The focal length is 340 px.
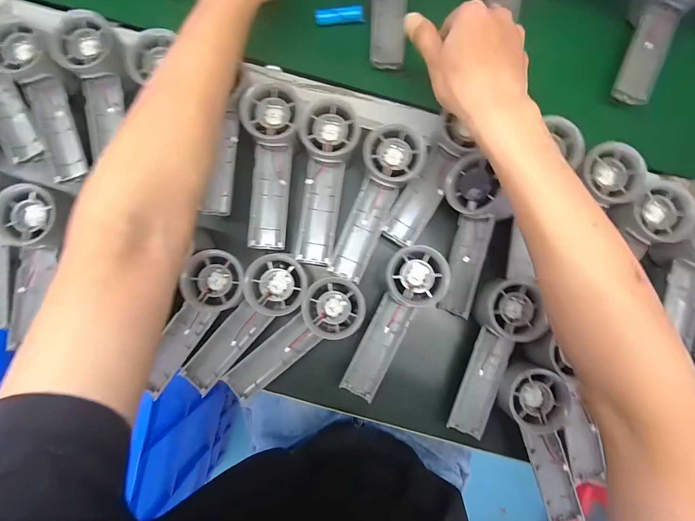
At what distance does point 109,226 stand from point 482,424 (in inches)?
13.88

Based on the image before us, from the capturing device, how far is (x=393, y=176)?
335 millimetres

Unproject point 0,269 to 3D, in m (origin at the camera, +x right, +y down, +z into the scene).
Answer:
(-0.345, 0.010, 0.348)

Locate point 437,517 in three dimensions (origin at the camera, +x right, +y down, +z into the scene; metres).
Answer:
(0.111, 0.317, 0.420)

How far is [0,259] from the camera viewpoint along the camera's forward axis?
346 millimetres

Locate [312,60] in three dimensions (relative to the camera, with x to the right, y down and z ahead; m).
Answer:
(-0.046, -0.269, 0.467)

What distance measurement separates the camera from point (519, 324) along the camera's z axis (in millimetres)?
322

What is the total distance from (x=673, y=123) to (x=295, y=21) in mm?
504

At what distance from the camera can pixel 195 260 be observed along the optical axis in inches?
12.83

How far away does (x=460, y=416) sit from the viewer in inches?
13.50

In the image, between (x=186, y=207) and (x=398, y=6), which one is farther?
(x=398, y=6)

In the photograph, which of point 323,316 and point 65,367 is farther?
point 323,316

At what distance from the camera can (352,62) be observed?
0.48 metres

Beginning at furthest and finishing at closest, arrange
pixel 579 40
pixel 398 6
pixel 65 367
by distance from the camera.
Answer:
pixel 579 40 → pixel 398 6 → pixel 65 367

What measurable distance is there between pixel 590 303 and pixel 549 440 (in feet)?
0.60

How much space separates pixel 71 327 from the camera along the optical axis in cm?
18.4

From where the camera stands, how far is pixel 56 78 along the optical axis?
0.35 metres

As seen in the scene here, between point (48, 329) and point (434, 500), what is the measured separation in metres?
0.46

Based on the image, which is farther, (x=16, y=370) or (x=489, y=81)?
(x=489, y=81)

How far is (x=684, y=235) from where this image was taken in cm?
32.5

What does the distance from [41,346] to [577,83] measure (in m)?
0.64

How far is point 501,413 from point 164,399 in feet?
1.54

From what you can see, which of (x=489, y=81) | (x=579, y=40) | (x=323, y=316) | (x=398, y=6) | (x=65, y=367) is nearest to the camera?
(x=65, y=367)
